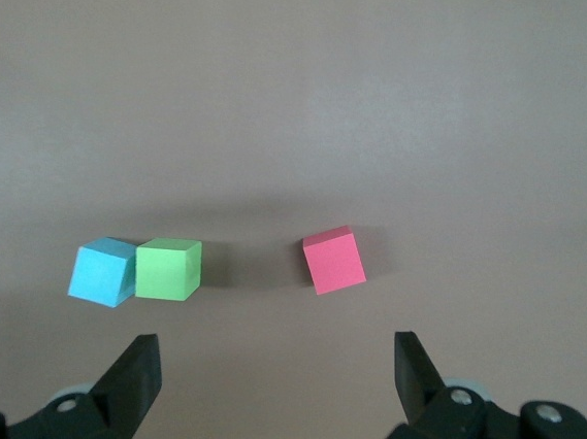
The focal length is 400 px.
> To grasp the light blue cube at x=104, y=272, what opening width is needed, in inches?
2.7
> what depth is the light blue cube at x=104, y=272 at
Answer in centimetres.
46.8
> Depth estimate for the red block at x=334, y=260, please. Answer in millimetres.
463
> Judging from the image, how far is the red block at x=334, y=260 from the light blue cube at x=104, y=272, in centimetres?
27.1
